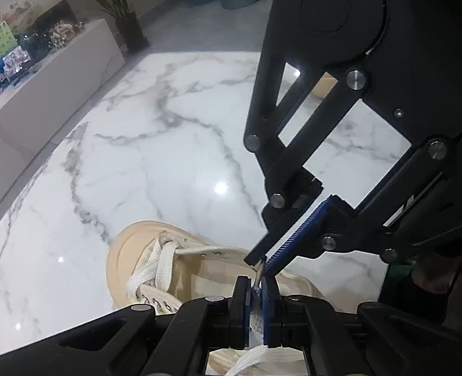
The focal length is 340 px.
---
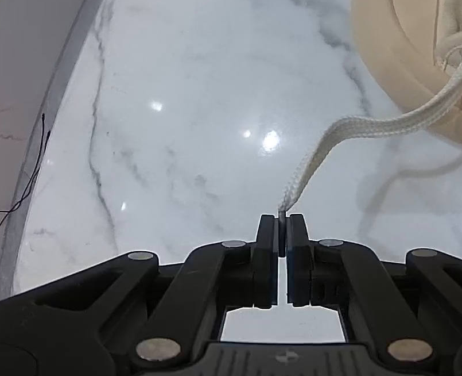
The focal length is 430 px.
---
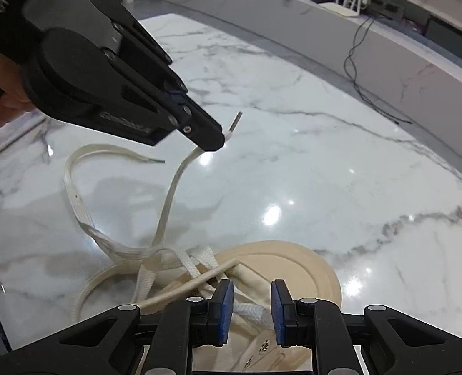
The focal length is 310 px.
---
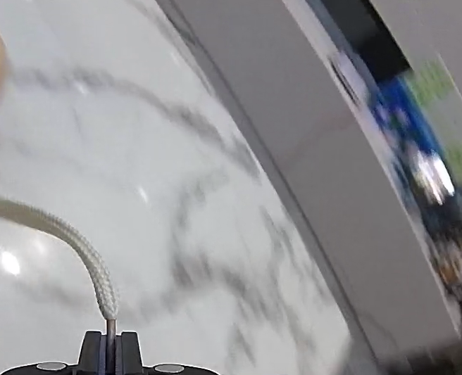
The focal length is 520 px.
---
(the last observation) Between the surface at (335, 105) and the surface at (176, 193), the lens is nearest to the surface at (176, 193).
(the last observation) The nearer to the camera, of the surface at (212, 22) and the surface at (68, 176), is the surface at (68, 176).
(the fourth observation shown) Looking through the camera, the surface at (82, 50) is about 46.8 cm away.
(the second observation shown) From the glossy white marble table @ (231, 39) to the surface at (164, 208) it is 13.0 cm.
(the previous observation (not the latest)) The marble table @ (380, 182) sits 34.7 cm from the camera.
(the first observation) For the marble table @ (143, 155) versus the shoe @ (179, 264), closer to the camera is the shoe.
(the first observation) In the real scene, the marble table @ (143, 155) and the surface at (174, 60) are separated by 28.7 cm, point to point.
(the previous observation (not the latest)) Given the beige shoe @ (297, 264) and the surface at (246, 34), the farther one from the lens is the surface at (246, 34).
